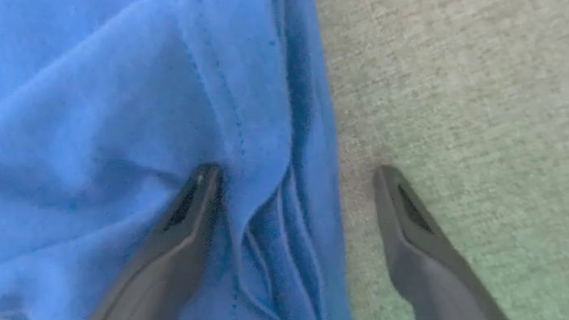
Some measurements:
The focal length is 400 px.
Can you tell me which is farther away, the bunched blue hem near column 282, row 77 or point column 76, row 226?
Of the pair the bunched blue hem near column 282, row 77 and point column 76, row 226, the one farther out is point column 76, row 226.
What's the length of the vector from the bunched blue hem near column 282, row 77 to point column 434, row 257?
The real-world distance between the bunched blue hem near column 282, row 77 and point column 434, row 257 is approximately 4.5 centimeters.
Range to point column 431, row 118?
Point column 431, row 118 appears at a camera distance of 9.0 centimeters.
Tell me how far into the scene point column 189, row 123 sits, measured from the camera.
From the viewpoint of this photo, point column 189, row 123 is 9.1 centimeters away.
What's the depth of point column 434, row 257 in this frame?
Point column 434, row 257 is at a depth of 7.4 centimeters.
